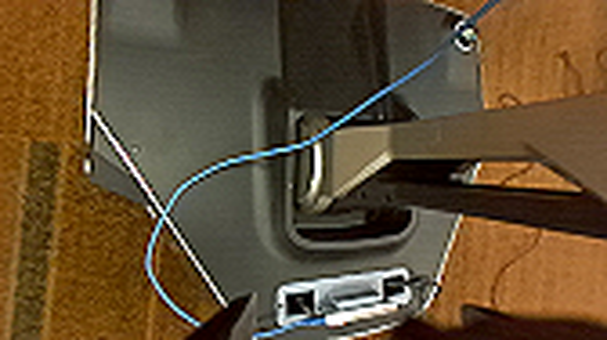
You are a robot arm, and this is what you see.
(1) I'd like the distance from the camera to the point at column 392, row 193. Give it in mm. Roughly is fine.
Solution: 311 millimeters
(2) Give the range difference of the point at column 52, row 164 relative to the point at column 168, row 99. Give it in mm. Roughly is fine.
Solution: 211 millimeters
(3) I'd like to know which is nearer the camera: the point at column 579, row 121 or the point at column 420, row 215.
Solution: the point at column 579, row 121
